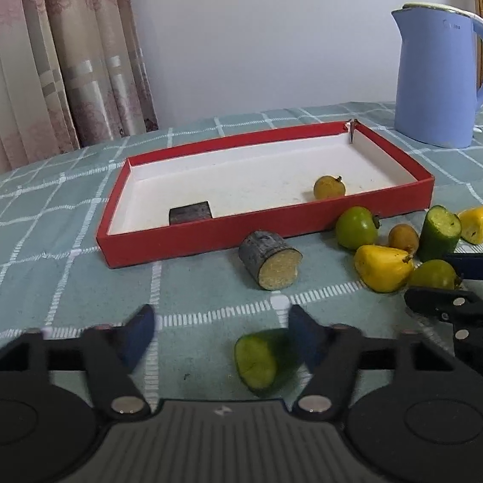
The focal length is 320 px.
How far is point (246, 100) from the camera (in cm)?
120.3
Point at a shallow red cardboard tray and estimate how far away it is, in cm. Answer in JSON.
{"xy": [208, 235], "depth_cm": 25.7}
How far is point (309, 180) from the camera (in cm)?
34.9
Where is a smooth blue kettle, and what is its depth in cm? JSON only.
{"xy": [438, 79], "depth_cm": 35.7}
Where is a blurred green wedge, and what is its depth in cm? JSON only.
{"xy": [264, 362], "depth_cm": 13.7}
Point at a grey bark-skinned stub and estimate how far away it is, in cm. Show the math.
Pixel: (190, 213)
Endpoints: (168, 218), (210, 209)
Apparent size = √((210 − 168)² + (218 − 209)²) = 43 px
Actual size ≈ 3.4 cm
Distance = focal length × actual size / apparent size = 320 × 3.4 / 43 = 25.3 cm
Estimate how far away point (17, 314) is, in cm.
23.2
